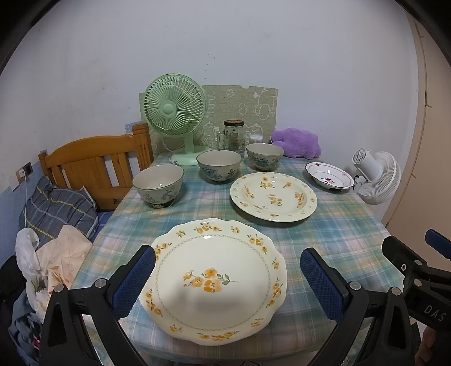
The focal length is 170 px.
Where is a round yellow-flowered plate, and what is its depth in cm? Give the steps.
Pixel: (273, 197)
Endpoints: (230, 188), (317, 206)
Span in pixels = √((317 - 230)² + (206 - 188)²) = 89 px
Actual span ≈ 20.2 cm
Distance from the camera = focal length · actual span / span in pixels = 170 · 20.2 / 89 = 38.6 cm
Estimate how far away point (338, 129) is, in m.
0.67
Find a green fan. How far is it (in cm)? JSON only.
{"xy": [174, 104], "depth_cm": 43.3}
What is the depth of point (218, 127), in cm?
69.1
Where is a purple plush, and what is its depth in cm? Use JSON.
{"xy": [296, 142], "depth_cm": 63.4}
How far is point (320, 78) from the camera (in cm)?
54.6
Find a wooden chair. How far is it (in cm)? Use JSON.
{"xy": [93, 160], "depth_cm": 70.2}
